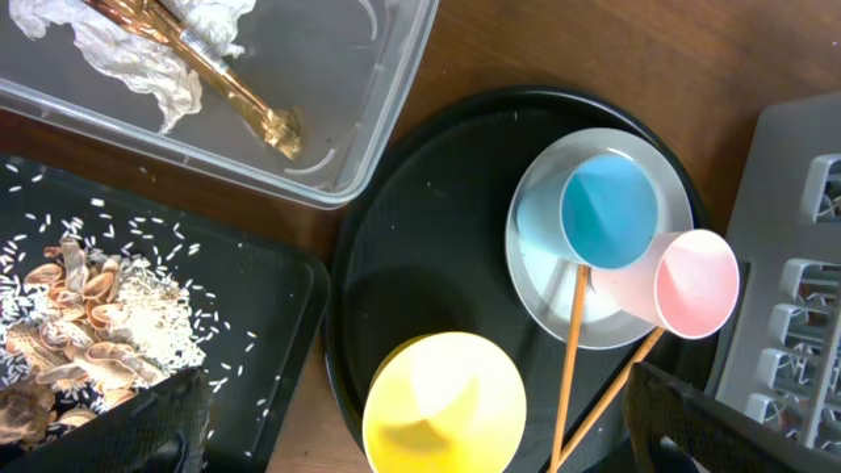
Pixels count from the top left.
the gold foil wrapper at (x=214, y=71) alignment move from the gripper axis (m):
0.126 left, 0.049 up
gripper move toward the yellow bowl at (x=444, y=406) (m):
0.019 right, 0.200 down, 0.177 forward
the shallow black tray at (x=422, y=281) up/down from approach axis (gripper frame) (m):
0.110 down
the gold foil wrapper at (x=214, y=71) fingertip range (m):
0.246
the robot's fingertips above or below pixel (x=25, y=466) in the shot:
above
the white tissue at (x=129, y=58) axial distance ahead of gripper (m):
0.223
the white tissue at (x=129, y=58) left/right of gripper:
left
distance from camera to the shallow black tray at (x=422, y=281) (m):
0.342
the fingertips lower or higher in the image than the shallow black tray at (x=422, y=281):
lower
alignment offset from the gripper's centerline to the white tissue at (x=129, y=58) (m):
0.188 left, 0.056 up
